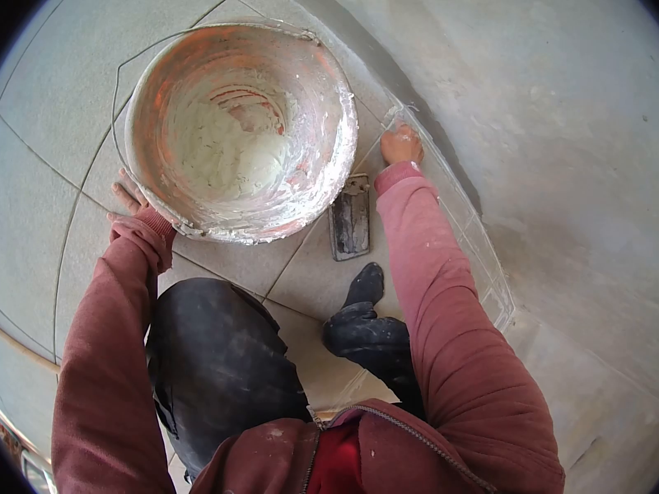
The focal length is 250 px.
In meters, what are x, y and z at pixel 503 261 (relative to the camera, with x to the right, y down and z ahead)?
(0.669, 0.053, 0.808)

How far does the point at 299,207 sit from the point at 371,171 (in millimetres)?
238

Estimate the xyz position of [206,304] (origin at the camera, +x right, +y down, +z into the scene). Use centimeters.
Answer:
(-12.9, 5.9, 23.8)

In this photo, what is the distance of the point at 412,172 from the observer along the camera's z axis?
1.208 ft

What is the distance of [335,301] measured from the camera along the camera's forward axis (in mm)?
543

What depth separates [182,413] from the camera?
0.666 ft

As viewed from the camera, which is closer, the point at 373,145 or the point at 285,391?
the point at 285,391

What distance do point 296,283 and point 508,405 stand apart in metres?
0.413

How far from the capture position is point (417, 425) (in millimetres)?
129

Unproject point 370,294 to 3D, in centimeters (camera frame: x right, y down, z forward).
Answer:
(8.6, 10.1, 52.8)

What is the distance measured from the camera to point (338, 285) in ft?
1.748

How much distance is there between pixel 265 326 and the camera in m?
0.298

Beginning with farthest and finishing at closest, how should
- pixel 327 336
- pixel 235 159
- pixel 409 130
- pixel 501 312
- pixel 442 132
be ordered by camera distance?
1. pixel 501 312
2. pixel 327 336
3. pixel 442 132
4. pixel 409 130
5. pixel 235 159

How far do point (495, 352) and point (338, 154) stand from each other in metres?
0.260

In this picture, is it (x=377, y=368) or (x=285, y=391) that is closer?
(x=285, y=391)

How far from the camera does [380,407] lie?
163mm

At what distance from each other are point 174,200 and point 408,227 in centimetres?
28.8

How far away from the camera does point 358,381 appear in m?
0.704

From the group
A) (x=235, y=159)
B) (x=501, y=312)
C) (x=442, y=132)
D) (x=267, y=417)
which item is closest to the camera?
(x=267, y=417)

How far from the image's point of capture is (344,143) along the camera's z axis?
0.873 feet

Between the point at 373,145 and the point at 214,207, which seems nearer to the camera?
the point at 214,207

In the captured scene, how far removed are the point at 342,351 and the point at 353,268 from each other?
174 mm

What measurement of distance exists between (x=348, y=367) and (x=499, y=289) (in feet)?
2.598
